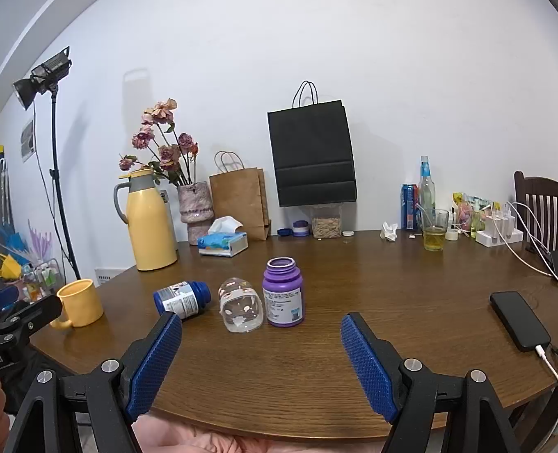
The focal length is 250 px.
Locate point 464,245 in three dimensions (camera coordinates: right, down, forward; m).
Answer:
(0.564, 0.044, 0.611)

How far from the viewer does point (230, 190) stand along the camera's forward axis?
91.9 cm

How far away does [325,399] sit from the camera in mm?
219

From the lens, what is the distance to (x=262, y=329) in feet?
1.201

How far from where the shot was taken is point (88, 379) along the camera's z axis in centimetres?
5.5

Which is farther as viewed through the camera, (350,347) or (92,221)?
(92,221)

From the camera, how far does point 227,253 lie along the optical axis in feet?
2.449

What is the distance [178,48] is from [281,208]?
87.7cm

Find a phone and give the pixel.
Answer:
(520, 320)

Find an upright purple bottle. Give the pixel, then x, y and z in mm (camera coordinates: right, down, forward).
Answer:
(283, 294), at (7, 97, 353)

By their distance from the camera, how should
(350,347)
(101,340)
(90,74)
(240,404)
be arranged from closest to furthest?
(350,347) < (240,404) < (101,340) < (90,74)

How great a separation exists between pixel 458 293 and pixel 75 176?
1.808 m

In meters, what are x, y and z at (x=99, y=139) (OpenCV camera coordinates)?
(-0.960, -0.502, 1.057)

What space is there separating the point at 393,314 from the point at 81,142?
1665mm

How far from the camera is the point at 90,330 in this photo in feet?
1.193

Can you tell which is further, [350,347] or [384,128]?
[384,128]

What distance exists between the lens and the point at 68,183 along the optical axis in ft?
3.863

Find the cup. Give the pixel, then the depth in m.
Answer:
(241,306), 0.351 m

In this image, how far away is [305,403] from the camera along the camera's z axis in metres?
0.217

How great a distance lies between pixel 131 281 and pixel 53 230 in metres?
1.451
